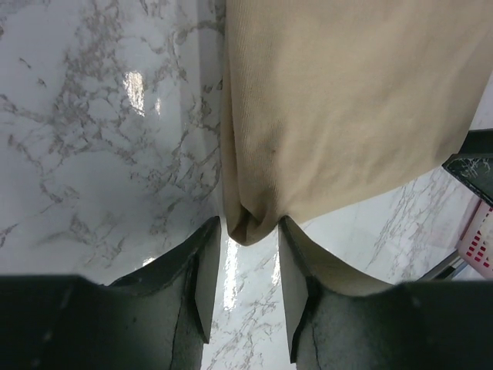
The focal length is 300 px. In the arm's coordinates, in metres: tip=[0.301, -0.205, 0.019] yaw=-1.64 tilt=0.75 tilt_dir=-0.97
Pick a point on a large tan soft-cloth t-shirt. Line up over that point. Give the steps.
Large tan soft-cloth t-shirt: pixel (351, 96)
Going straight down, the gripper lands at: (247, 224)
Gap right in the picture ~ 0.067 m
Gap up in the picture ~ 0.055 m
Picture right, in the arm's axes = (cos(yaw), sin(yaw)) = (cos(-1.64), sin(-1.64)) = (-0.069, -0.998)
Picture up, in the arm's axes = (-sin(yaw), cos(yaw)) = (0.998, -0.069)
Move = gap right * picture right + gap up * picture up = 0.067 * (-0.069, -0.998) + 0.055 * (0.998, -0.069) = (0.050, -0.071) m
New position = tip + move = (0.301, -0.205) + (0.050, -0.071) = (0.351, -0.276) m
Length of the move = sqrt(0.050**2 + (-0.071)**2) = 0.087 m
Lined up before moving (within 0.02 m)? 0.087 >= 0.02, so no
